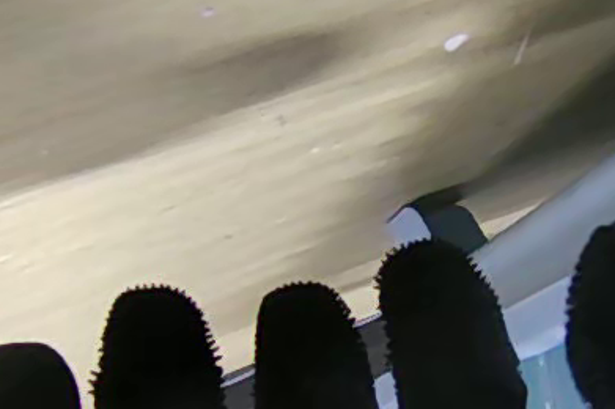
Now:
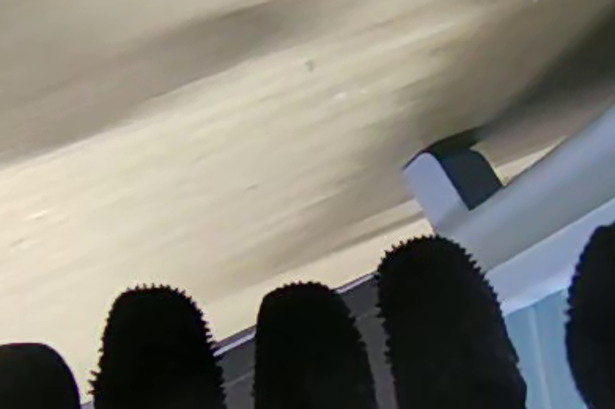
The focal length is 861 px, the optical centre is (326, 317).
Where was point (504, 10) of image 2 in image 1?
[483, 71]
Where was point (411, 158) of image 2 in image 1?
[394, 211]
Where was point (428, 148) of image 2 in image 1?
[411, 203]
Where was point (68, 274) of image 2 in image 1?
[35, 317]
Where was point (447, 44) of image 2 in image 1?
[425, 103]
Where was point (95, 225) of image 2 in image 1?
[62, 271]
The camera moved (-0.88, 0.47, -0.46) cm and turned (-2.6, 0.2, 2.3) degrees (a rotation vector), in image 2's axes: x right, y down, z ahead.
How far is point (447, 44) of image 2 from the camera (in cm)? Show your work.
Same point in image 1: (425, 103)
Lens distortion: small
Without the rotation = (425, 103) rotated by (2.6, -0.2, -2.3) degrees = (414, 57)
Parallax in x = 414 - 447 = -33 px
Pixels from centre = 414 - 326 = 88 px
Depth = (focal length * move right - pixels from centre * move ahead) / parallax = (861 * (-0.88) - 88 * (-0.46)) / (-33) = (-757.68 - (-40.48)) / (-33) = -717.2 / (-33) = 21.7 cm
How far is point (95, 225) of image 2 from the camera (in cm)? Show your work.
Same point in image 1: (62, 271)
Lens distortion: small
Without the rotation = (62, 271) rotated by (2.6, -0.2, -2.3) degrees = (55, 242)
Parallax in x = 55 - 95 = -40 px
Pixels from centre = 55 - 326 = -271 px
Depth = (focal length * move right - pixels from centre * move ahead) / parallax = (861 * (-0.88) - (-271) * (-0.46)) / (-40) = (-757.68 - 124.66) / (-40) = -882.34 / (-40) = 22.1 cm
